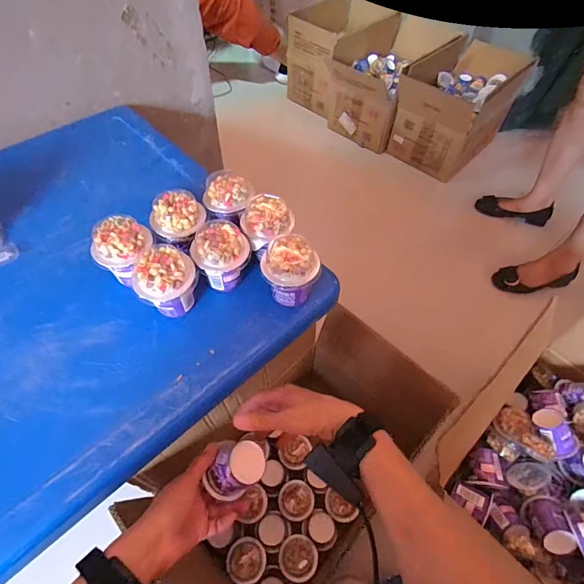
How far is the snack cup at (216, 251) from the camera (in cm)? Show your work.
Endpoints: (203, 226), (240, 280)
Physical size ≈ 8.1 cm
Size in the image = √((240 - 203)² + (280 - 226)²) = 65 px
Focal length ≈ 370 px
Distance from the camera = focal length · physical size / size in the image = 370 · 8.1 / 65 = 46.1 cm
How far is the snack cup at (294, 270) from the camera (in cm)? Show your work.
Endpoints: (290, 233), (290, 307)
Physical size ≈ 8.9 cm
Size in the image = 307 - 233 = 74 px
Distance from the camera = focal length · physical size / size in the image = 370 · 8.9 / 74 = 44.5 cm
